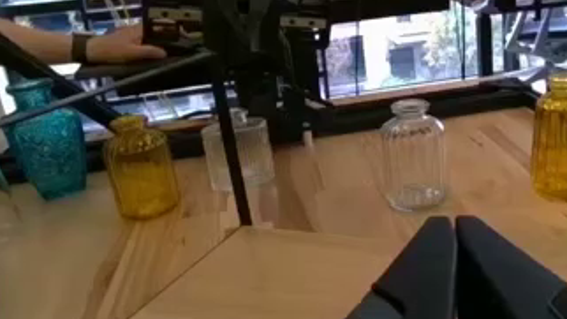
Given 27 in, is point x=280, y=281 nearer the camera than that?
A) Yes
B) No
A) Yes
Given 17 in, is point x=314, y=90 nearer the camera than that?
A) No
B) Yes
A) No
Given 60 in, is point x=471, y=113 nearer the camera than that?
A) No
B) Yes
B) Yes
